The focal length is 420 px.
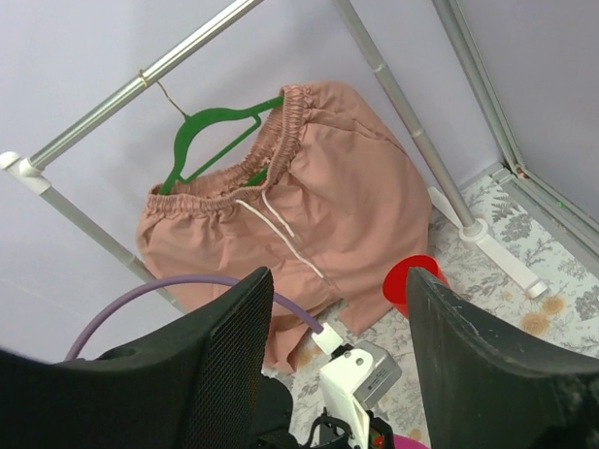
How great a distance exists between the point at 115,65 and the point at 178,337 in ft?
2.425

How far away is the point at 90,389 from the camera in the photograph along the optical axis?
48mm

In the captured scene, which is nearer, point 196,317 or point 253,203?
point 196,317

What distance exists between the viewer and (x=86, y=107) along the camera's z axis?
2.440 ft

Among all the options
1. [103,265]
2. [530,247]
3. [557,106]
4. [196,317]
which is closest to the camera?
[196,317]

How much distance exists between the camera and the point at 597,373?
3.9 centimetres

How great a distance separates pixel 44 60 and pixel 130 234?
1.102 ft

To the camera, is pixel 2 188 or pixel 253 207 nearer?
pixel 253 207

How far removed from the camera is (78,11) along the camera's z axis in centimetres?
66.9

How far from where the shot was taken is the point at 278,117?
599mm

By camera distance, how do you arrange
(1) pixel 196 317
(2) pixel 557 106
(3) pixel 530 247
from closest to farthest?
(1) pixel 196 317, (2) pixel 557 106, (3) pixel 530 247

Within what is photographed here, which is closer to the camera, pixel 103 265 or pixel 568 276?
pixel 568 276

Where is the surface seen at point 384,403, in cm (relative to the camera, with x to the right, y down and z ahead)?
(13.4, 28.0, 64.2)

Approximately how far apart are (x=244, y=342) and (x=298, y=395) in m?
0.714

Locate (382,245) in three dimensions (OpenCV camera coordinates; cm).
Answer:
(14.3, 3.6, 70.6)

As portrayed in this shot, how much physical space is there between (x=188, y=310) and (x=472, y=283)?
18.81 inches

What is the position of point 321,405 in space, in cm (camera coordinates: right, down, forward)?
(3.9, 31.1, 71.6)

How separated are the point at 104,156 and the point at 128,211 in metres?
0.117

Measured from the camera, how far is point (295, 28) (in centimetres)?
70.0

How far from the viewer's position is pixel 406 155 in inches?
25.48

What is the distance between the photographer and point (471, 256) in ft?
2.388

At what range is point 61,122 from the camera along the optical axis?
75.4 centimetres
